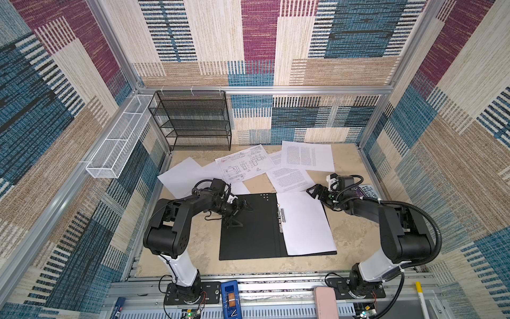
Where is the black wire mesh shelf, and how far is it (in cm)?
(189, 120), 112.8 cm
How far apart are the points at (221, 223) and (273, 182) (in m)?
0.341
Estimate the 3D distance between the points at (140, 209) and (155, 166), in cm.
26.5
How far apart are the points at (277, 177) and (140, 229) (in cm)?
72.2
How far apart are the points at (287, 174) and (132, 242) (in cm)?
81.2
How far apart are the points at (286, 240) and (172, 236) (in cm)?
52.6
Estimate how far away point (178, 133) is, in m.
1.162
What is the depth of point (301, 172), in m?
1.107
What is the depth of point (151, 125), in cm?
109.1
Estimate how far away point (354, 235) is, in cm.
88.5
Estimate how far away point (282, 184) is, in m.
1.054
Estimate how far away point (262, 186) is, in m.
1.051
